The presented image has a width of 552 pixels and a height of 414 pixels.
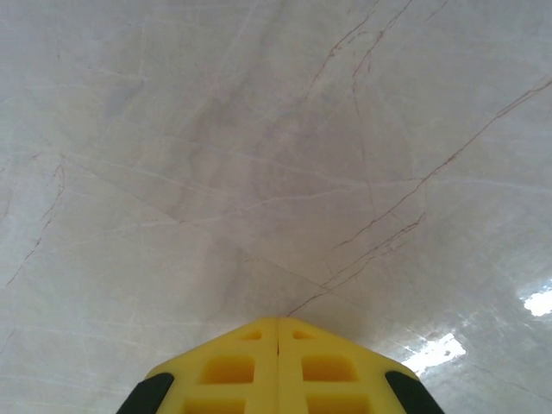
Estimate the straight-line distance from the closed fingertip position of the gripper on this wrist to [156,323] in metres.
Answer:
0.04

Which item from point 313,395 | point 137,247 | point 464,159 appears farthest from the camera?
point 137,247

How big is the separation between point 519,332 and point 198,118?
97mm

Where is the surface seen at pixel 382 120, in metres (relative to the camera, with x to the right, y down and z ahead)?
(0.026, -0.021, 0.079)

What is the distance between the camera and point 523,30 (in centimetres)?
6.9

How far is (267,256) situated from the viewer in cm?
9.3

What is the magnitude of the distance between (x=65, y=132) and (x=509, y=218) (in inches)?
4.67

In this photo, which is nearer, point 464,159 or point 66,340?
point 464,159

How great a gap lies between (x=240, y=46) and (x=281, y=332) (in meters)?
0.07

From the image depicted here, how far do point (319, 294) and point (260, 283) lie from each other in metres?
0.02

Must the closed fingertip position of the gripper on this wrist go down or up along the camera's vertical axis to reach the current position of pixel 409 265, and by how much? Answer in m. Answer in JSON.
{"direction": "up", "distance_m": 0.021}

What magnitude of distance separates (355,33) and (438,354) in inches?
3.28

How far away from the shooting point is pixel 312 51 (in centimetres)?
7.8

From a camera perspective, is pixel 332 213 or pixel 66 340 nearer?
pixel 332 213

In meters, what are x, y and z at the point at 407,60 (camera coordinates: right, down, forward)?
(0.030, -0.033, 0.075)

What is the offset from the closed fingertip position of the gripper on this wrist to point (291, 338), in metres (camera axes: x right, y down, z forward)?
(0.003, -0.005, -0.016)

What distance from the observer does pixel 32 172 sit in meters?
0.10

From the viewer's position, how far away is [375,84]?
0.08 meters

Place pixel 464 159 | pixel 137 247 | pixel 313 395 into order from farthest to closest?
pixel 137 247, pixel 464 159, pixel 313 395

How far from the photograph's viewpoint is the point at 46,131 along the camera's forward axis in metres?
0.10

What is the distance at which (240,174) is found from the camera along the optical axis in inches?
3.51

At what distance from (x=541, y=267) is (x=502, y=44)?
0.169 feet

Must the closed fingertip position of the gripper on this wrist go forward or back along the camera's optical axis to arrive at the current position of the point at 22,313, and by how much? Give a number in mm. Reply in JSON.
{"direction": "forward", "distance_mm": 24}

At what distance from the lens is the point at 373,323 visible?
9.1cm

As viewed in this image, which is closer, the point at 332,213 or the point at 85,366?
the point at 332,213

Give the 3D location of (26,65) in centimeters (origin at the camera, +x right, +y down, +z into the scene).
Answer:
(-6.9, -4.0, 9.4)

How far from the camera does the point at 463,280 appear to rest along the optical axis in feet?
0.27
